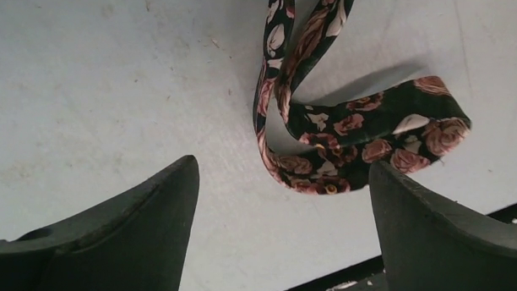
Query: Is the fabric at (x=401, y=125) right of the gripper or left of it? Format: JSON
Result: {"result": "right"}
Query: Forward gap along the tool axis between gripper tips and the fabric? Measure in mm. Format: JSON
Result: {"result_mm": 37}
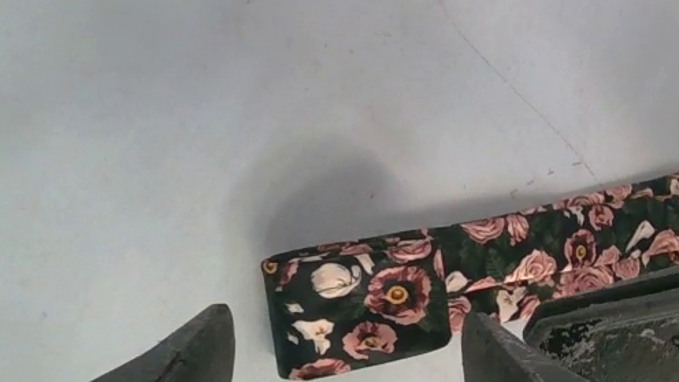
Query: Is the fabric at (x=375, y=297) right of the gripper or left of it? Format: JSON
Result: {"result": "right"}
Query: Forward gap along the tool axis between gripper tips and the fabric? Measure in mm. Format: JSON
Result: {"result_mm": 39}
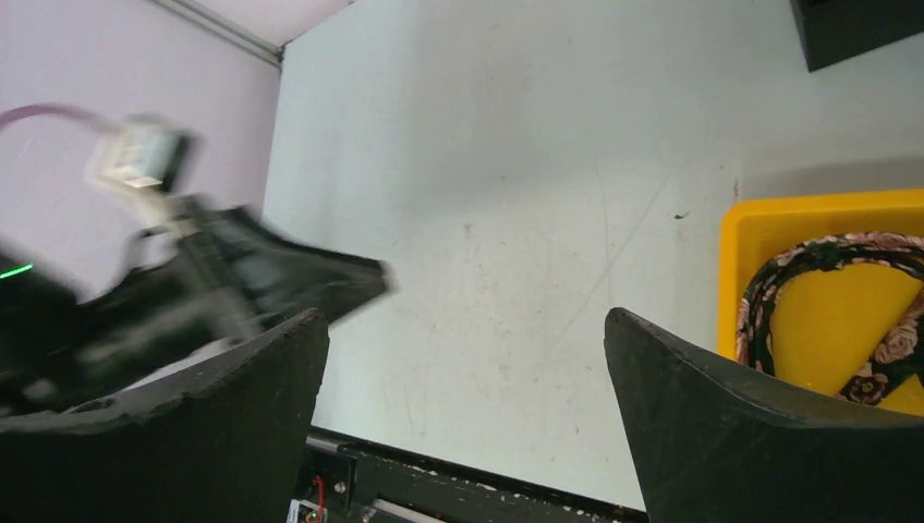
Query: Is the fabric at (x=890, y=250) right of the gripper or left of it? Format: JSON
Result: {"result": "right"}
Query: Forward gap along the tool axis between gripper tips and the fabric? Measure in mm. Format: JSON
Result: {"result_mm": 99}
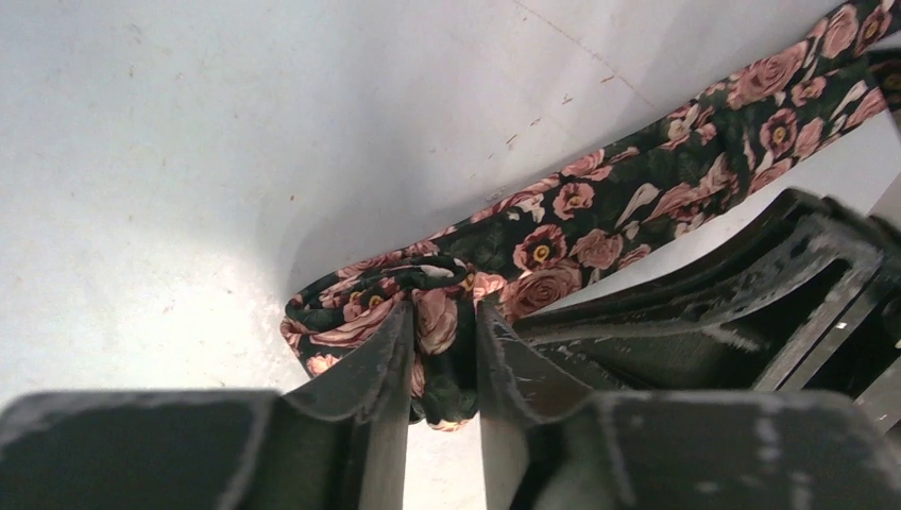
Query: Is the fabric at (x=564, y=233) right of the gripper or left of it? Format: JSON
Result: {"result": "right"}
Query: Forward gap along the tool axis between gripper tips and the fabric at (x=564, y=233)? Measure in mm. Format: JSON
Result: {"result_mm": 41}
